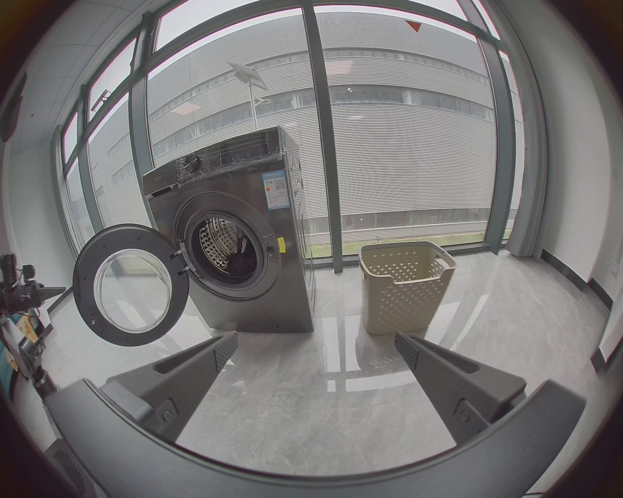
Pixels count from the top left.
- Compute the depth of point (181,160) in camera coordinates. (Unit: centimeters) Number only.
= 43.5
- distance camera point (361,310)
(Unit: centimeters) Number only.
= 85.3
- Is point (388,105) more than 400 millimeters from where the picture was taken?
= yes
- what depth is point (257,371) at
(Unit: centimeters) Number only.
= 59.7
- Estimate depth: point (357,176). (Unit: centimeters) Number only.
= 99.9
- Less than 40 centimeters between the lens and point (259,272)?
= no
